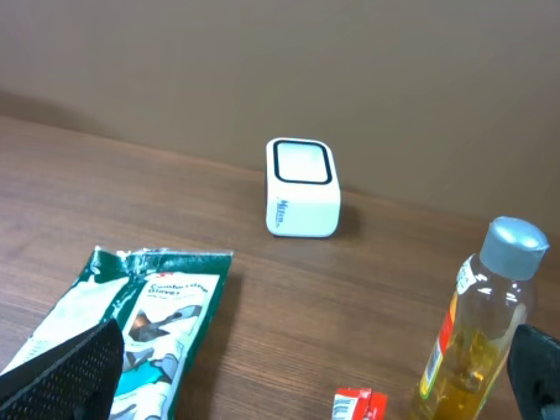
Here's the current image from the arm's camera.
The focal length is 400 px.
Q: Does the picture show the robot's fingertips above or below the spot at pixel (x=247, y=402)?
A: Above.
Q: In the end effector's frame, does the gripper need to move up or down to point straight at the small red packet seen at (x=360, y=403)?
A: Down.
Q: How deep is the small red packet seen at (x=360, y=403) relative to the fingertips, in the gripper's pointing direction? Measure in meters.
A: ~0.102 m.
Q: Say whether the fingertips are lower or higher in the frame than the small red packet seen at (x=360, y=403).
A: Higher.
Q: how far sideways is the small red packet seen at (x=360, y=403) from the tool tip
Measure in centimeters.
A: 2.7 cm right.
